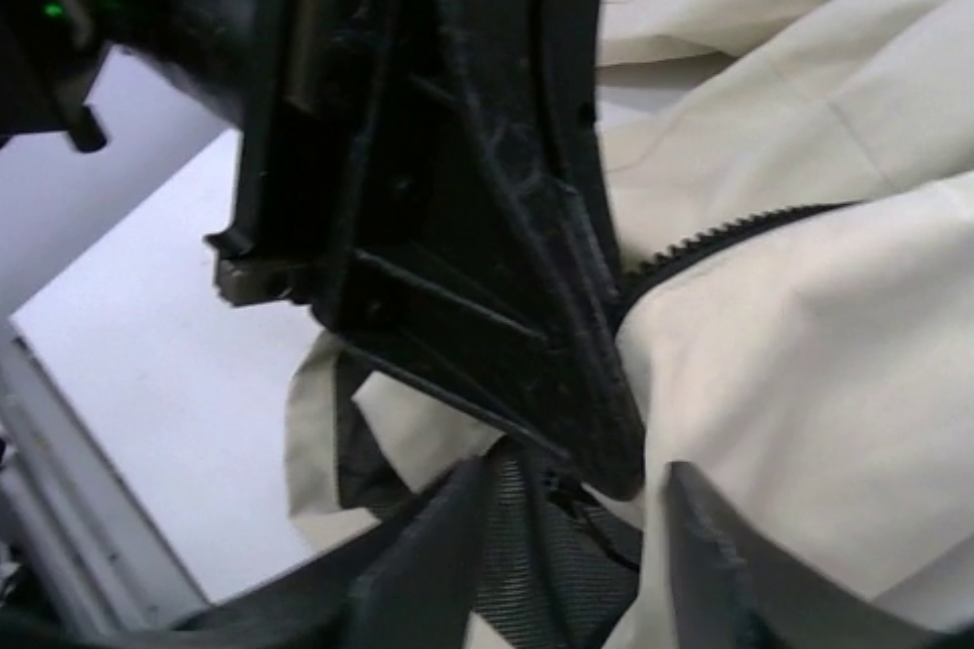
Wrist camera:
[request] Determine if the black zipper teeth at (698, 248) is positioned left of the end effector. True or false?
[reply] false
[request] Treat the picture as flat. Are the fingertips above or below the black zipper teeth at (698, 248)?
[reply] below
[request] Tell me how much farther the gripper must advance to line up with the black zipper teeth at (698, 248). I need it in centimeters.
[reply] 4.5 centimeters
